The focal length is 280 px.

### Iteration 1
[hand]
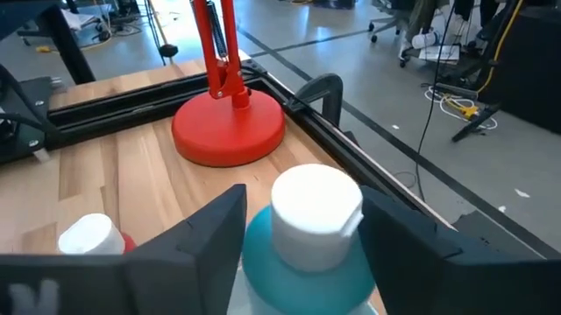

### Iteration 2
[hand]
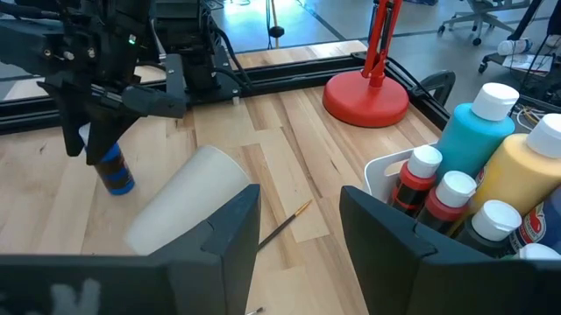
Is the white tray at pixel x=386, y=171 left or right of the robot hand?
right
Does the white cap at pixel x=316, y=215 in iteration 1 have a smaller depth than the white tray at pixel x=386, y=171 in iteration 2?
yep
